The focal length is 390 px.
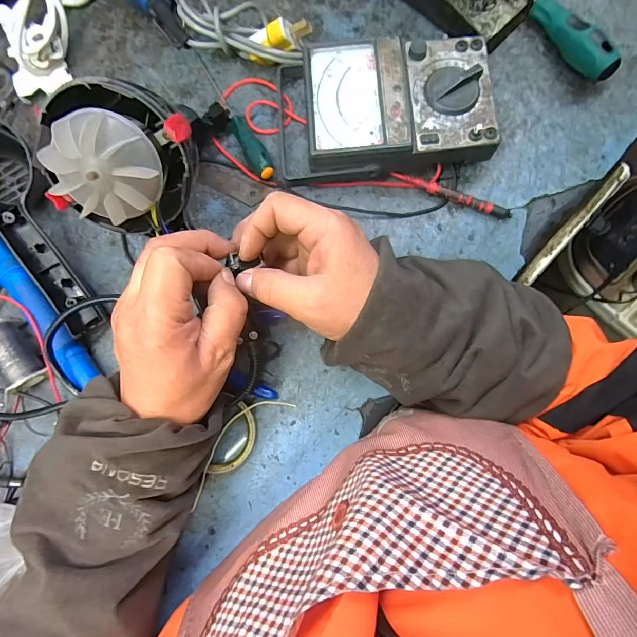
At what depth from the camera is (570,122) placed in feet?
1.226

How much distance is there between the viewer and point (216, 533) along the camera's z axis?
345 millimetres

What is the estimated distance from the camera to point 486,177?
0.373 metres

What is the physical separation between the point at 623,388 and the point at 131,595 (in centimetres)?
37.1

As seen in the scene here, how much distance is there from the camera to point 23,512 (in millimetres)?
261

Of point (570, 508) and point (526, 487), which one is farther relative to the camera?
point (526, 487)

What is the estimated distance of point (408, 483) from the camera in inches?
8.88

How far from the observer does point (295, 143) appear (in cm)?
39.2

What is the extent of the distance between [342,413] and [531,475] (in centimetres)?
16.3

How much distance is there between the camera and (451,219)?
37.0 cm

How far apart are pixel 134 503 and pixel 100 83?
25.2 centimetres

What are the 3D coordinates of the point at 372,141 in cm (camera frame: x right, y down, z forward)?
(4.7, -15.4, 33.9)

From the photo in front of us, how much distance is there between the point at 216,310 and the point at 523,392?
0.219 m

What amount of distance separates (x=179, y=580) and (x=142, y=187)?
32.5 centimetres

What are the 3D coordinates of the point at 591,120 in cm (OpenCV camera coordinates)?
(25.9, -18.7, 37.1)

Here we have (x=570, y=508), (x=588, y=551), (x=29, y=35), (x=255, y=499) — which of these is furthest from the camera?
(x=29, y=35)

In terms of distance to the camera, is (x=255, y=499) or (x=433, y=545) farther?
(x=255, y=499)

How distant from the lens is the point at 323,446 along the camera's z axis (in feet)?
1.137

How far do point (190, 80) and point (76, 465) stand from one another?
0.381 m

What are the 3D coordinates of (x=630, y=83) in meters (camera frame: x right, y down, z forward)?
(0.299, -0.225, 0.375)

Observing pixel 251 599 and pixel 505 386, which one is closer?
pixel 251 599

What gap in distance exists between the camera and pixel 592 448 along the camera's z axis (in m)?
0.261

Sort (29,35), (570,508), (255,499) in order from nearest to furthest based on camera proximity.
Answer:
(570,508), (255,499), (29,35)
